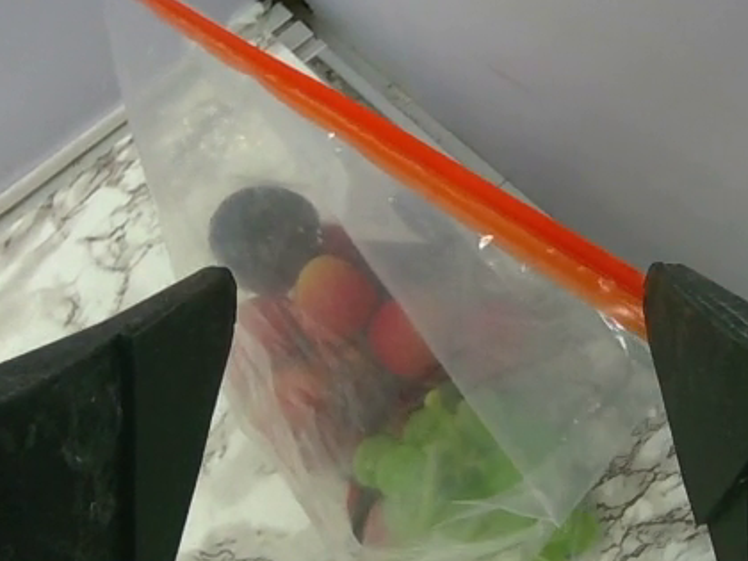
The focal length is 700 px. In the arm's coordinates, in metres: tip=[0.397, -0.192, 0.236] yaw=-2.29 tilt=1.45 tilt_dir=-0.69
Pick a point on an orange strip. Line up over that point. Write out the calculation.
Orange strip: pixel (567, 259)
Spot straight below the gripper: (547, 474)
Error right in the picture ≈ 0.028 m
Error up in the picture ≈ 0.002 m
Picture right, in the arm's axes = (cos(yaw), sin(yaw)) = (cos(-2.29), sin(-2.29)) = (-0.659, -0.752)
Picture up, in the arm's axes = (-sin(yaw), cos(yaw)) = (0.752, -0.659)
Move = error right · picture right + error up · picture up = 0.028 · (-0.659, -0.752) + 0.002 · (0.752, -0.659) = (-0.017, -0.022) m
Goal = tip + move = (0.397, -0.192) + (-0.017, -0.022) = (0.380, -0.214) m
Distance to move = √((-0.017)² + (-0.022)²) = 0.028 m
Already lined up (within 0.02 m)? 0.028 ≥ 0.02, so no
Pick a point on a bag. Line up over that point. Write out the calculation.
Bag: pixel (369, 376)
Spot straight below the gripper: (547, 474)
Error right in the picture ≈ -0.061 m
Error up in the picture ≈ 0.025 m
Picture right, in the arm's axes = (cos(yaw), sin(yaw)) = (cos(-2.29), sin(-2.29)) = (-0.659, -0.752)
Picture up, in the arm's axes = (-sin(yaw), cos(yaw)) = (0.752, -0.659)
Move = error right · picture right + error up · picture up = -0.061 · (-0.659, -0.752) + 0.025 · (0.752, -0.659) = (0.059, 0.029) m
Goal = tip + move = (0.397, -0.192) + (0.059, 0.029) = (0.456, -0.163) m
Distance to move = √(0.059² + 0.029²) = 0.066 m
Already lined up (within 0.02 m)? 0.066 ≥ 0.02, so no
